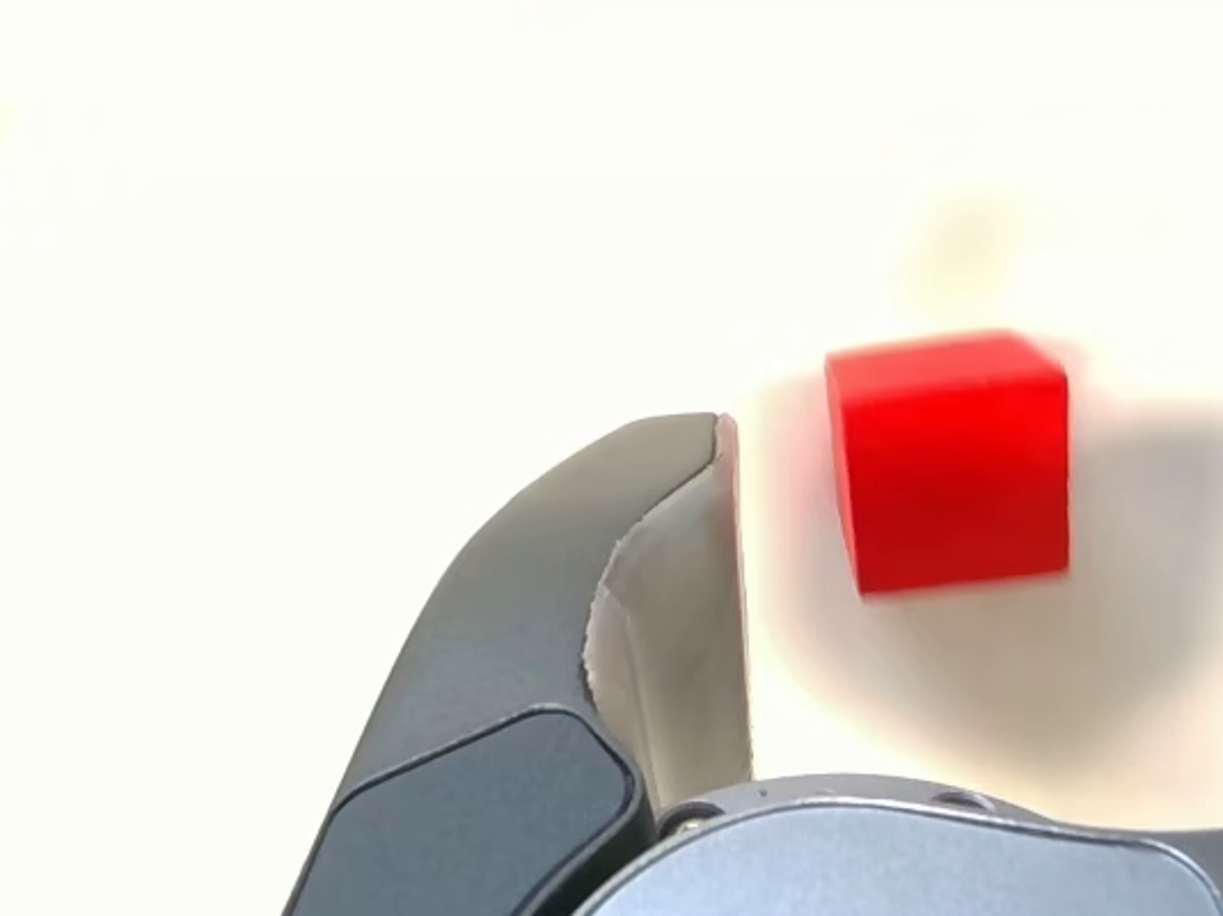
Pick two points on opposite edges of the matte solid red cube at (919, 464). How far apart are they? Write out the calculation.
True size ~ 4.2 cm
Edge pixels: (837, 474), (1067, 447)
Size in pixels = sqrt((1067 - 837)**2 + (474 - 447)**2) = 232 px
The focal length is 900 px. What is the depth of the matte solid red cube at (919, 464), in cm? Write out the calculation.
Distance from the camera = focal length * true size / size in pixels = 900 * 4.2 / 232 = 16.3 cm
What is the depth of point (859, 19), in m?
0.171
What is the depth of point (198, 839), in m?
0.251
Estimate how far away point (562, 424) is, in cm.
20.2
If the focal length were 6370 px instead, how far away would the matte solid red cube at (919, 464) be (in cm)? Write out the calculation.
Distance from the camera = focal length * true size / size in pixels = 6370 * 4.2 / 232 = 115.3 cm
